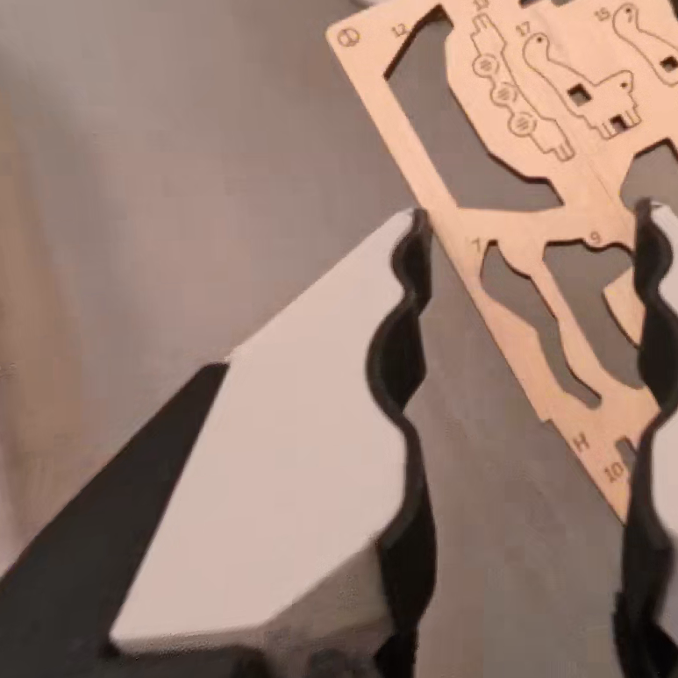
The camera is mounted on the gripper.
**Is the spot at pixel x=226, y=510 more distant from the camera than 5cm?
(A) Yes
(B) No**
A

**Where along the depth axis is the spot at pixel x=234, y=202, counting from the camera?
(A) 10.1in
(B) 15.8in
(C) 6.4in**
A

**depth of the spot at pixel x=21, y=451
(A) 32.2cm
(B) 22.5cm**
B

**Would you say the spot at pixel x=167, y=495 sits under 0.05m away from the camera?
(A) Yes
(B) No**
B

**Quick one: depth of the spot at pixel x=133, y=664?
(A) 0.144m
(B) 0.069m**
B

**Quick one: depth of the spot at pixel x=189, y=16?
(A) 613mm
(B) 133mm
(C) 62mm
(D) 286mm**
D

